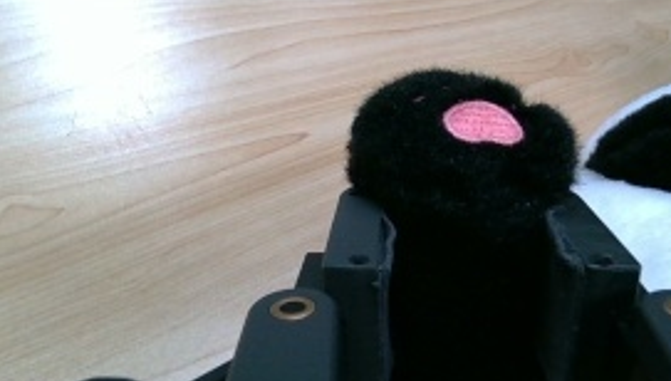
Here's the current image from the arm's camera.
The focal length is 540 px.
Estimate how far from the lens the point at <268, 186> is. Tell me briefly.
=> From the lens, the point at <268, 186> is about 20.3 centimeters away.
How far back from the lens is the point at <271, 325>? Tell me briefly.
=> Relative to the camera, the point at <271, 325> sits at a depth of 7.1 centimeters.
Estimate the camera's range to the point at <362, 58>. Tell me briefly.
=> From the lens, the point at <362, 58> is about 27.1 centimeters away.
